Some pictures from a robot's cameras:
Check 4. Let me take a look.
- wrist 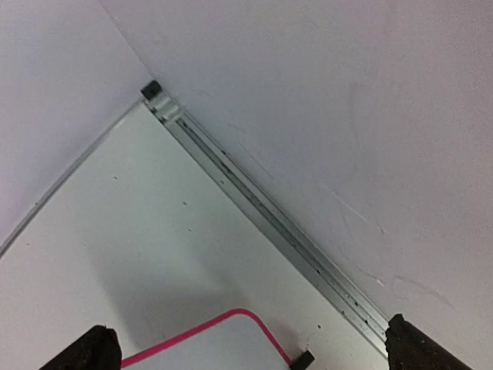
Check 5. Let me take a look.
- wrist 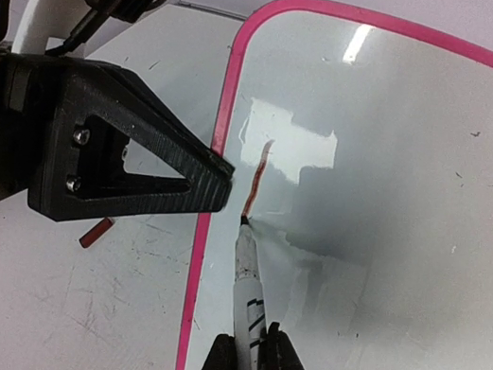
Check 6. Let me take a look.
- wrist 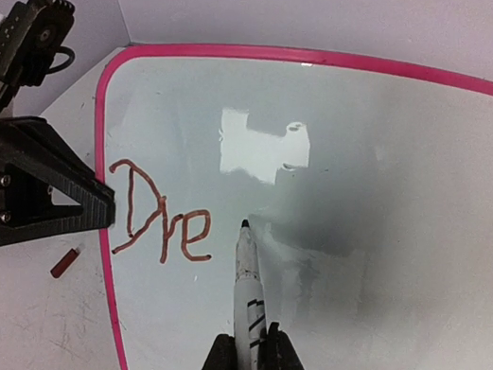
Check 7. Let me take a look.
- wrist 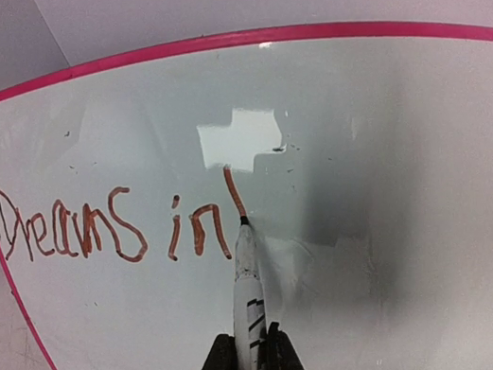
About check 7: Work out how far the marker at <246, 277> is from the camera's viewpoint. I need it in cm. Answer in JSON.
{"result_cm": 10.9}
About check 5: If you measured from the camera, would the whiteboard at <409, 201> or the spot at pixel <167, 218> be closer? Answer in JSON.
{"result": "whiteboard at <409, 201>"}
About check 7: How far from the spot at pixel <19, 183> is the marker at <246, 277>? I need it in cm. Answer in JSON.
{"result_cm": 15.2}
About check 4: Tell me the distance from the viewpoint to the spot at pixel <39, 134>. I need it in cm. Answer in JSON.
{"result_cm": 43.2}
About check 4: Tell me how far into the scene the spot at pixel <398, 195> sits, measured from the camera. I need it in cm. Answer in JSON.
{"result_cm": 11.7}
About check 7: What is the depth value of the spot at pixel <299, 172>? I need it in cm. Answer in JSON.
{"result_cm": 13.4}
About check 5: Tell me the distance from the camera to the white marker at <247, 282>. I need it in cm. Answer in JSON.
{"result_cm": 10.6}
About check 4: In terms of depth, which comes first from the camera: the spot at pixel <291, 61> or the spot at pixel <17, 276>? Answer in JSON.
{"result": "spot at pixel <291, 61>"}
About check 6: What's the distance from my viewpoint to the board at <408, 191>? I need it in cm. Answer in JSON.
{"result_cm": 12.5}
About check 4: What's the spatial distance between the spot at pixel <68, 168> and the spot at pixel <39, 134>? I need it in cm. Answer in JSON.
{"result_cm": 9.1}
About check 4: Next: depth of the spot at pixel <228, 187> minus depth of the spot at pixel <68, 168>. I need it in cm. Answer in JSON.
{"result_cm": -9.9}
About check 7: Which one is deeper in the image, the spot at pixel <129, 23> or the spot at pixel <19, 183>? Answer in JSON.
{"result": "spot at pixel <129, 23>"}
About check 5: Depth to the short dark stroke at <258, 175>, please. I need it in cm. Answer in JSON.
{"result_cm": 13.1}
